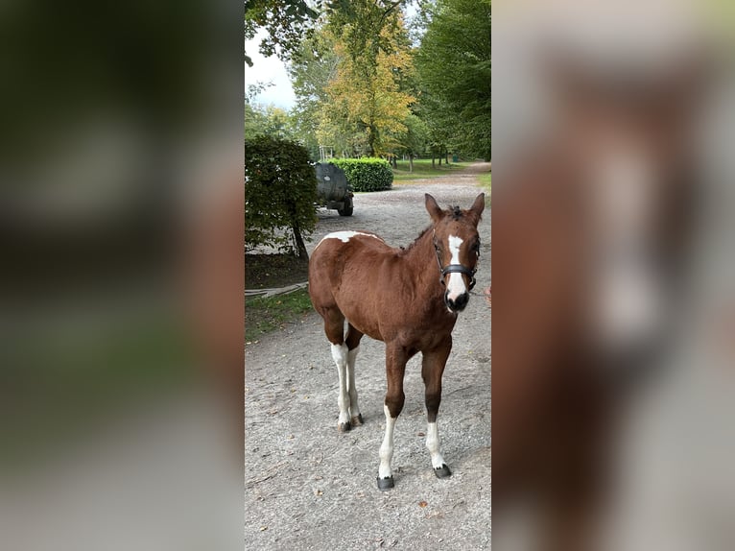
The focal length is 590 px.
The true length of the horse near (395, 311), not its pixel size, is 1.28 meters.
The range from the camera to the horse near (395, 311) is 2.50 meters.
